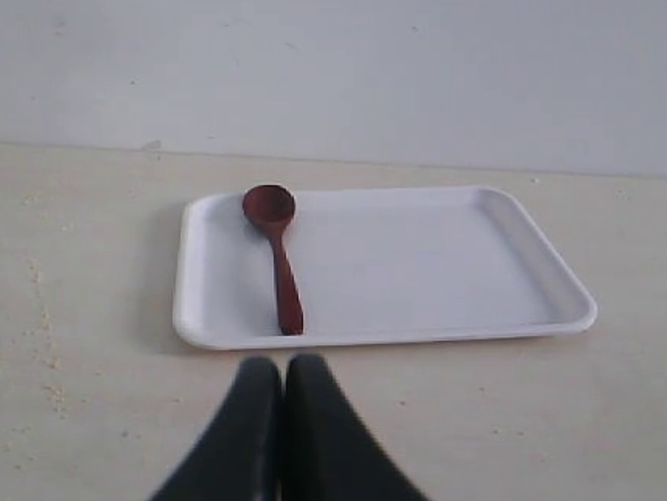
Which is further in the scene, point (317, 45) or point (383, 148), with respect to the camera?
point (383, 148)

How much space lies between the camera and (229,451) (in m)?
0.088

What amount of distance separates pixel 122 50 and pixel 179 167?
0.114 m

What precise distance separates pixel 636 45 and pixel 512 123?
0.367 feet

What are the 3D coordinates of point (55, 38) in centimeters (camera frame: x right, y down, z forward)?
(-24.5, -18.7, 65.7)

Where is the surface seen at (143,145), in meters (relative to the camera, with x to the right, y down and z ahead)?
(-0.178, -0.098, 0.706)

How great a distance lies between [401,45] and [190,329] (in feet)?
1.029

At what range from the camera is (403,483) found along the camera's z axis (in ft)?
0.276

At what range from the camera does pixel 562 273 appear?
0.530 m

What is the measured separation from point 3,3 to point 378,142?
13.75 inches

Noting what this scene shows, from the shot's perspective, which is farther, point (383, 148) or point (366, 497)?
point (383, 148)

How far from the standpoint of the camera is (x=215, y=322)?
1.565 feet

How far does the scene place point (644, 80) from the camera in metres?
0.638

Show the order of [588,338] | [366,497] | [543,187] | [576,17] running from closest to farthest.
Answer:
[366,497] < [588,338] < [576,17] < [543,187]

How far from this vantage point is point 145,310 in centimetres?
49.0

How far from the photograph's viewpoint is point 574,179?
2.213 ft

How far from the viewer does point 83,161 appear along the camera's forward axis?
0.683 meters

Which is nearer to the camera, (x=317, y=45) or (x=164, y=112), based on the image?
(x=317, y=45)

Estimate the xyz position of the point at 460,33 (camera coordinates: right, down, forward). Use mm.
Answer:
(104, -178, 628)

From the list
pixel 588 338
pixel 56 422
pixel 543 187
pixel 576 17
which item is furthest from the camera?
pixel 543 187

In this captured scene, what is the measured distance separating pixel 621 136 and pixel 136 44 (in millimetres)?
424

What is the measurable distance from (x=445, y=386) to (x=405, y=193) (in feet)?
0.728

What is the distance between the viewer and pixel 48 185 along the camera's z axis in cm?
63.9
